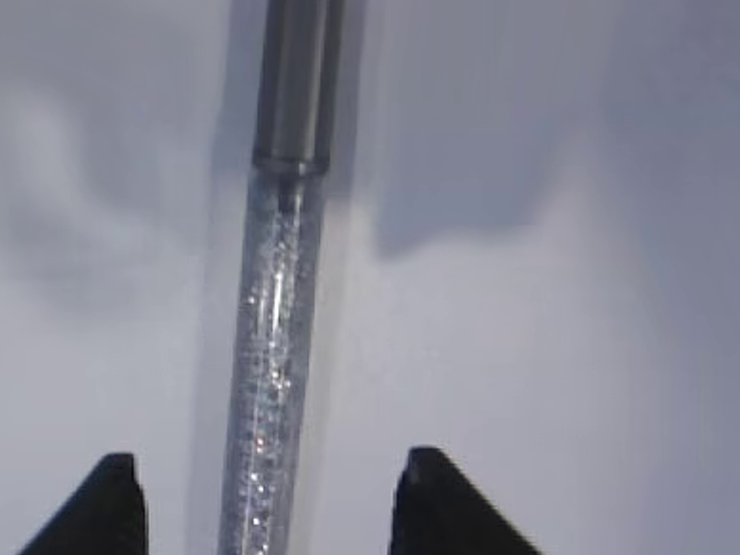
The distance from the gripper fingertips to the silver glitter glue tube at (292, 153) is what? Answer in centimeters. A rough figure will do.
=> 6 centimeters
